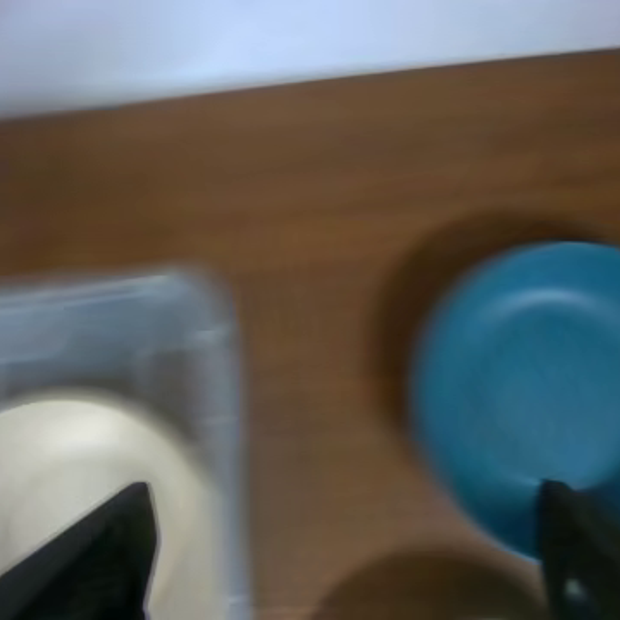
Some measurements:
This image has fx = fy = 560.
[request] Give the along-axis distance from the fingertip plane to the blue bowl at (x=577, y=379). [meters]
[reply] Approximately 0.264 m.
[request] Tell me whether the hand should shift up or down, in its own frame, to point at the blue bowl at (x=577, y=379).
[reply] Down.
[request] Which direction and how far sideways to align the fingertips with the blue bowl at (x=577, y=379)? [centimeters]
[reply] 16.9 cm to the right.
